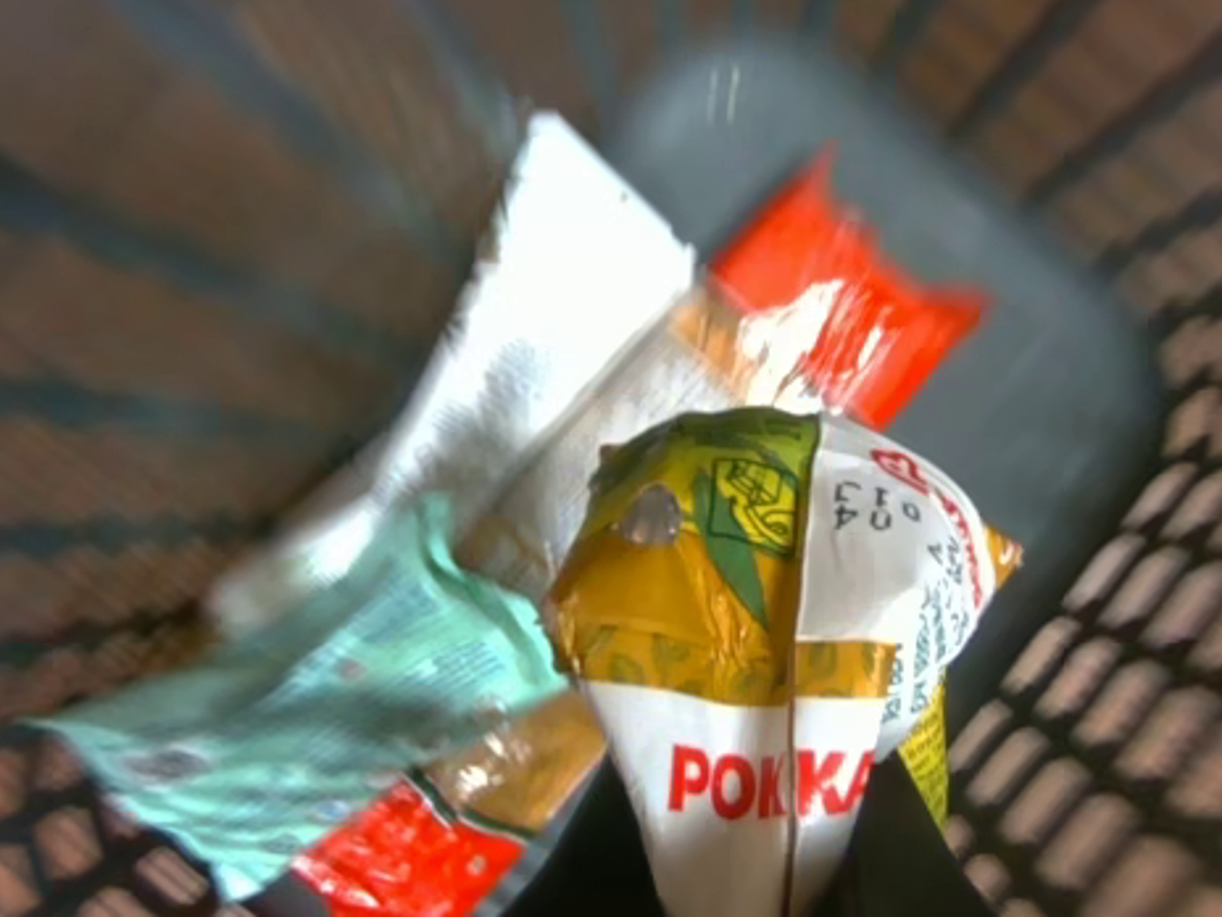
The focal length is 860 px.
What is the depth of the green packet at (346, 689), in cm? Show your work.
Real size ≈ 12.4 cm
Opposite edges: (133, 813), (511, 594)
Size in pixels = √((511 - 133)² + (813 - 594)²) = 437 px
Depth = focal length × real size / size in pixels = 860 × 12.4 / 437 = 24.4 cm
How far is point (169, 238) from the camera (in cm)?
16.2
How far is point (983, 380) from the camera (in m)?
0.32
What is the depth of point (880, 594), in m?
0.07
